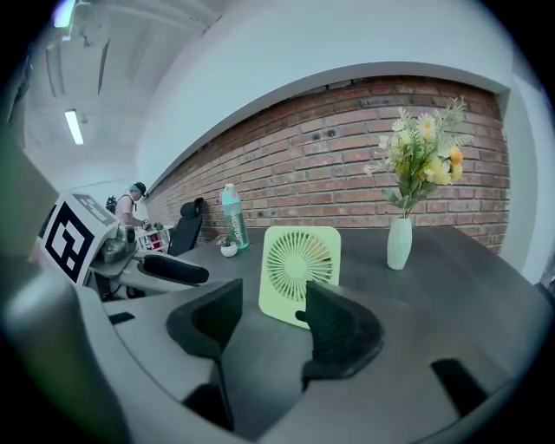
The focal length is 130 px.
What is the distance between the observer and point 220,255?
0.49m

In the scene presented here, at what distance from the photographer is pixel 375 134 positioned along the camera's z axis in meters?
0.41

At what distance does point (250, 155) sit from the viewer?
2.409 feet

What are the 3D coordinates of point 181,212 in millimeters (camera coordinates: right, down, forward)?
(-874, -52, 1050)

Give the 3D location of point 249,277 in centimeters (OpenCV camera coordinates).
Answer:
(-7.4, 16.1, 33.2)

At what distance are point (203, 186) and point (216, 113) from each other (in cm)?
60.4

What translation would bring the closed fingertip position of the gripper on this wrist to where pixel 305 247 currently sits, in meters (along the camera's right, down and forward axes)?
(0.051, -0.008, 0.090)

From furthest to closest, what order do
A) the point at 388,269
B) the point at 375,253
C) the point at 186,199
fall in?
the point at 186,199, the point at 375,253, the point at 388,269

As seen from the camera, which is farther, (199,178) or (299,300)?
(199,178)

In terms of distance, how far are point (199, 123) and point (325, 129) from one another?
82.8cm

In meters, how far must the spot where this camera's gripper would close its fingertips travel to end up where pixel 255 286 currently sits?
0.22

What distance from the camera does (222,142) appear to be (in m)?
0.81

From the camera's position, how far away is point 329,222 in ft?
1.99

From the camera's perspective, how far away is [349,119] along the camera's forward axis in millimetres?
448

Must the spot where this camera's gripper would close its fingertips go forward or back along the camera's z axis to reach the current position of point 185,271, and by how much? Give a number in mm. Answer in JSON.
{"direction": "forward", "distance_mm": 56}

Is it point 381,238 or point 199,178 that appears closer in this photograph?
point 381,238

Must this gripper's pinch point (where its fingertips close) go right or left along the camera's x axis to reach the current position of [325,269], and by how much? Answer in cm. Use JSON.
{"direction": "right", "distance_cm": 7.7}

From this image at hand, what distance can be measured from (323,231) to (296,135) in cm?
57.9

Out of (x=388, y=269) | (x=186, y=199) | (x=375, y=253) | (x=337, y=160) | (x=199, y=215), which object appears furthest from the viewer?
(x=186, y=199)

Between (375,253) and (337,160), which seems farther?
(337,160)

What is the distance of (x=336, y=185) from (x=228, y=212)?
18.92 inches

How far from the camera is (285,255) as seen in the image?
0.691 feet

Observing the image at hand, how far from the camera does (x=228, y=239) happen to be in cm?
47.7

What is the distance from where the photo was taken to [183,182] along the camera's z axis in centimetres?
120.2

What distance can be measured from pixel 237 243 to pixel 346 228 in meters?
0.49

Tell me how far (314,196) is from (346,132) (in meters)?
0.33

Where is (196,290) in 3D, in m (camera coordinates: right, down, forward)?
(-0.046, 0.041, 0.062)
